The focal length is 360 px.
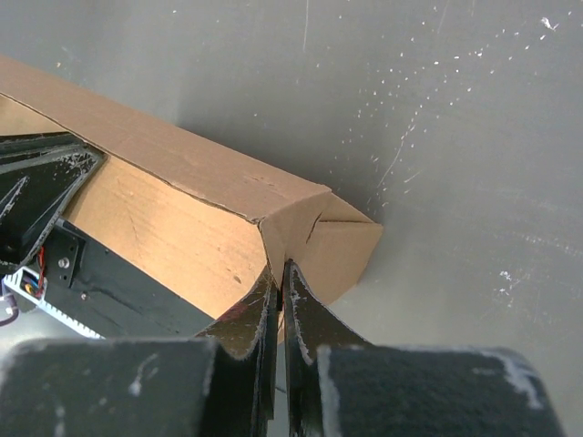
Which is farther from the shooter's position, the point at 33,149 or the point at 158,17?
the point at 158,17

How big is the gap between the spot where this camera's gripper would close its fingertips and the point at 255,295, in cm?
4.4

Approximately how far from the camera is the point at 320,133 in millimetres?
341

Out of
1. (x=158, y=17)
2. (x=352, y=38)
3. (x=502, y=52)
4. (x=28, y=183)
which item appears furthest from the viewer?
(x=158, y=17)

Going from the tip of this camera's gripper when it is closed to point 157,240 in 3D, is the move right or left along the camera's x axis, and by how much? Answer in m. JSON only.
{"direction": "left", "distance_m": 0.066}

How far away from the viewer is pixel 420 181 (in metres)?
0.31

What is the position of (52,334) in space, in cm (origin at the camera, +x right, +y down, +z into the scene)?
(-32.8, 15.5, 48.4)

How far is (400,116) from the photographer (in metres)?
0.31

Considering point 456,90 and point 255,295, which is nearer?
point 255,295

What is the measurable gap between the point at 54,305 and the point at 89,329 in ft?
0.23

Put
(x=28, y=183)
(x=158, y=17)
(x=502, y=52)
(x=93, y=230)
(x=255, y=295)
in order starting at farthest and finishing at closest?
1. (x=158, y=17)
2. (x=502, y=52)
3. (x=93, y=230)
4. (x=28, y=183)
5. (x=255, y=295)

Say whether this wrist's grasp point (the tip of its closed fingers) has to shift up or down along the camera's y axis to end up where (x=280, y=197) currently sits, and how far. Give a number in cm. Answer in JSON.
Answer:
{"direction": "up", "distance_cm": 3.0}

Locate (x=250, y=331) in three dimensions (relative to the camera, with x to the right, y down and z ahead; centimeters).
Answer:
(-0.9, 2.5, 8.1)

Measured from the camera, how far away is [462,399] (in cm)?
3.0

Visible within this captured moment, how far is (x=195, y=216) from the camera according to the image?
17.6cm

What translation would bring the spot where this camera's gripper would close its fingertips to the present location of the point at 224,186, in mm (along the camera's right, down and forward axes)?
(-23, -34, -6)

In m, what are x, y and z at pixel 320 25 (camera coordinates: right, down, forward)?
(0.028, -0.188, 0.341)

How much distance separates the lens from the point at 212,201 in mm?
129

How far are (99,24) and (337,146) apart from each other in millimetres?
362

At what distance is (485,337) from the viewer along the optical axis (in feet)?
0.95

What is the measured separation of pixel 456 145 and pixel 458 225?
6.7 centimetres

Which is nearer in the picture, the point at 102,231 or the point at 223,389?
the point at 223,389

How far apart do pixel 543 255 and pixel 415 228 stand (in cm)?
9.6

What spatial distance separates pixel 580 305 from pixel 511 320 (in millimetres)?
48

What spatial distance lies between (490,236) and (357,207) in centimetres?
11.2

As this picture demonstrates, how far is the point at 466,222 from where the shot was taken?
29.4 centimetres

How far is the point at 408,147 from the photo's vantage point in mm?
311
